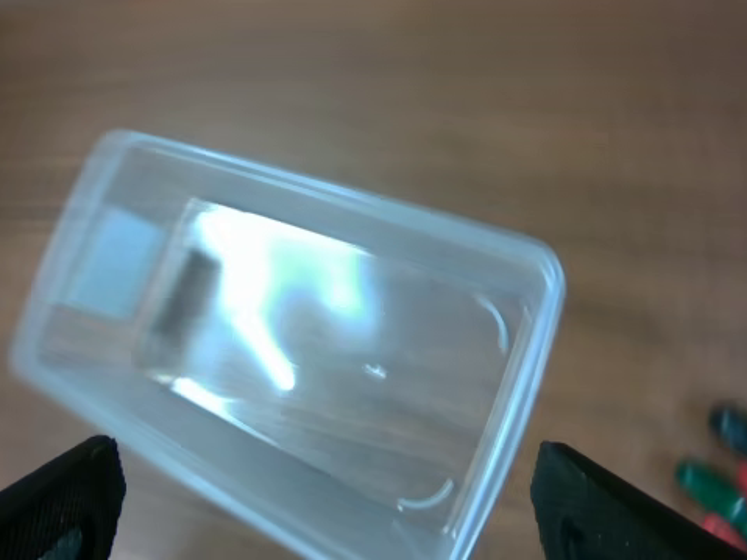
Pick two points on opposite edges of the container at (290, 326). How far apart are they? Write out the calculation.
Physical span ~ 25.8 cm
Edge pixels: (235, 513), (327, 183)
Span in pixels = sqrt((327 - 235)**2 + (513 - 183)**2) = 343 px
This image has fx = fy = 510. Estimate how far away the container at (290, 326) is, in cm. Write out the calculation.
Depth = focal length * physical span / span in pixels = 510 * 25.8 / 343 = 38.4 cm
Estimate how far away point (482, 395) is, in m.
0.328
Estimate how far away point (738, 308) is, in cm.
29.1
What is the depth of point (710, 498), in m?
0.263
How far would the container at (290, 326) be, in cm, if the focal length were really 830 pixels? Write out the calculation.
Depth = focal length * physical span / span in pixels = 830 * 25.8 / 343 = 62.4 cm
